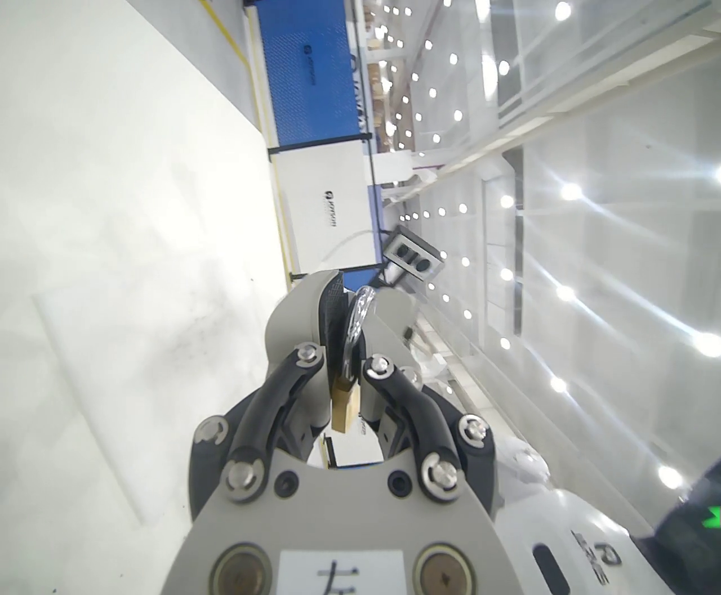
Question: The surface at <497, 395> — depth (m)? Digits only.
Answer: 7.95

Question: Guess how far the surface at <505, 130> is from the lens. I need it in m. Digits only.
Answer: 5.40

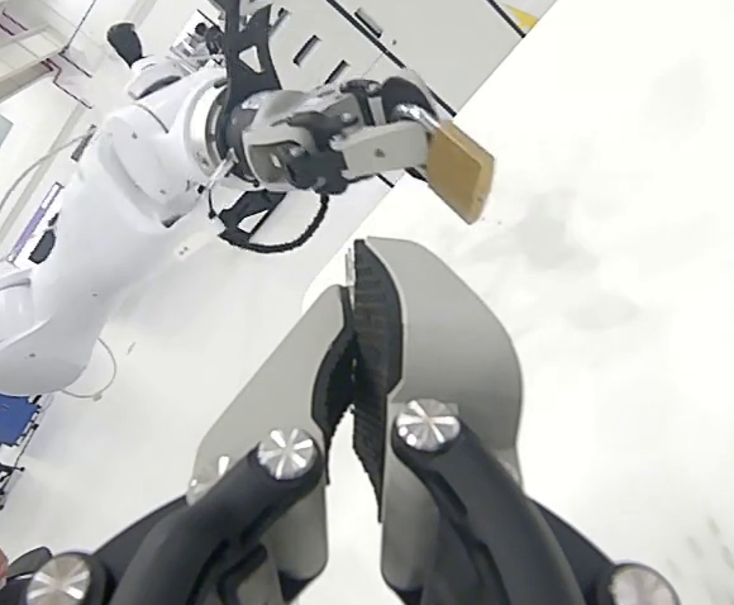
Question: The padlock at <465, 168> — depth (m)? Digits only.
Answer: 0.29

Question: Guess how far the surface at <438, 34> is from the lens. I need it in m. Digits only.
Answer: 2.25

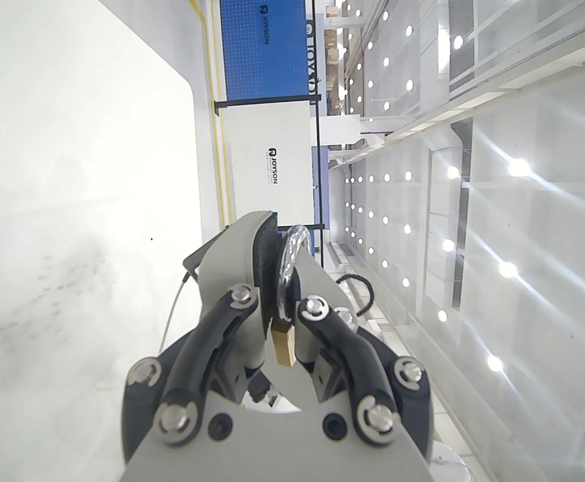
Question: The blue panel at <260, 39> — depth (m)? Digits only.
Answer: 2.70

Question: Guess how far the surface at <513, 29> is from the lens. I need it in m. Digits only.
Answer: 4.44

